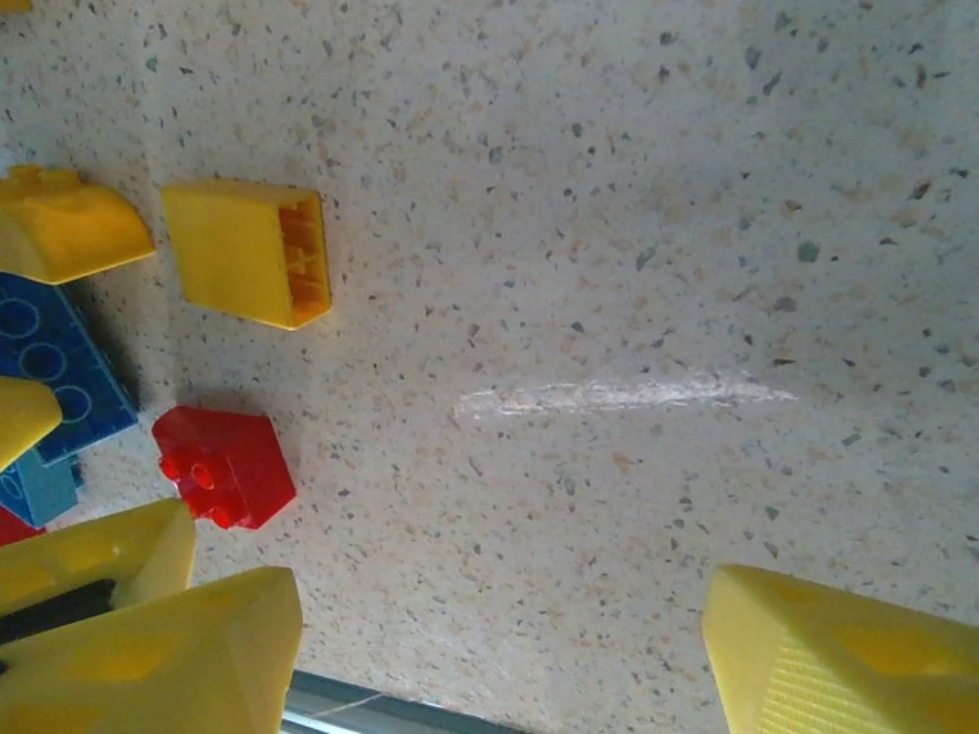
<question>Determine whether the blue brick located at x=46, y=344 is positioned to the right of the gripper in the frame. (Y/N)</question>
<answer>N</answer>
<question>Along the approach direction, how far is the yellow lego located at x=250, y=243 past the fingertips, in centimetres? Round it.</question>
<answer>7 centimetres</answer>
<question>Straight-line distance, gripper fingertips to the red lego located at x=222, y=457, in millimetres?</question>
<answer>122 millimetres</answer>
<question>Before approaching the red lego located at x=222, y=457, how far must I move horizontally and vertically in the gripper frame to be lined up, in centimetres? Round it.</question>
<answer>Left: 8 centimetres / down: 3 centimetres</answer>
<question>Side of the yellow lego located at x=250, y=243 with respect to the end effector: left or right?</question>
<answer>Left</answer>
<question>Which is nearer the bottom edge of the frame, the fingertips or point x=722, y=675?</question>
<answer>Point x=722, y=675</answer>
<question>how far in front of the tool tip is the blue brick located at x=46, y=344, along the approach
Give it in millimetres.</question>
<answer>113 millimetres</answer>
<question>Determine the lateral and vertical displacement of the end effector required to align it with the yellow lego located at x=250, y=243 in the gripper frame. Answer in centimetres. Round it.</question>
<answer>Left: 6 centimetres / up: 4 centimetres</answer>
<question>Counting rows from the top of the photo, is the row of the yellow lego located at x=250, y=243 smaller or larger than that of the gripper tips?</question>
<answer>Smaller</answer>
